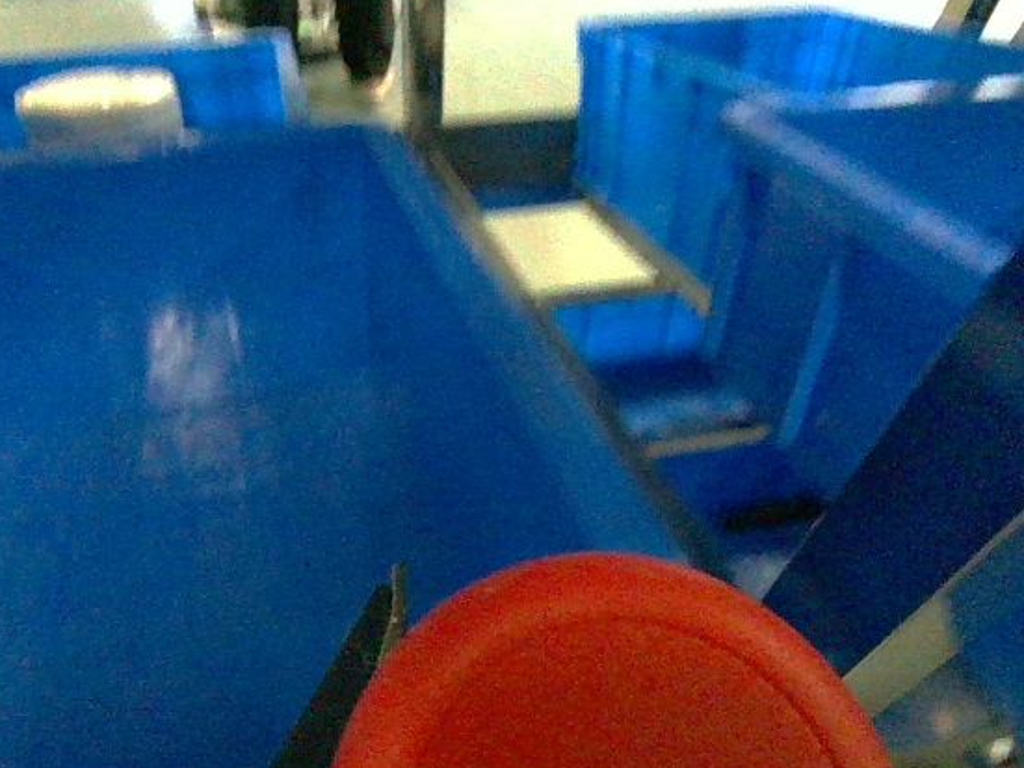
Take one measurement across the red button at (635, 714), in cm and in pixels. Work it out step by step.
Actual size ≈ 4.4 cm
Edge pixels: (354, 714), (863, 714)
Size in pixels = 863 − 354 = 509 px
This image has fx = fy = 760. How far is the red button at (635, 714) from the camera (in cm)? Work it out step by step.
Distance from the camera = focal length × actual size / size in pixels = 760 × 4.4 / 509 = 6.6 cm
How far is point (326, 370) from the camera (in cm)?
50.1
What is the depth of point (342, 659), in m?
0.078
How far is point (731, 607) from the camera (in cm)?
6.7
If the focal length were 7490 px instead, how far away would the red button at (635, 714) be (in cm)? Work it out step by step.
Distance from the camera = focal length × actual size / size in pixels = 7490 × 4.4 / 509 = 64.7 cm
